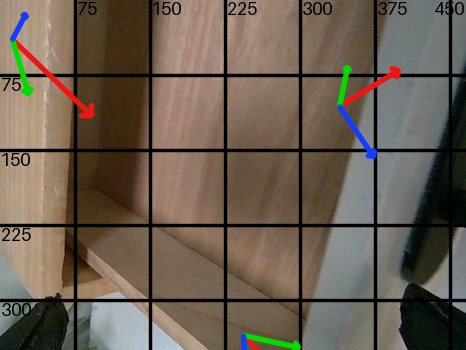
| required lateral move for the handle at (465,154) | right |
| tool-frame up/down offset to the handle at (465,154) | 0.032 m up |
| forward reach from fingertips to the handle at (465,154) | 0.008 m |
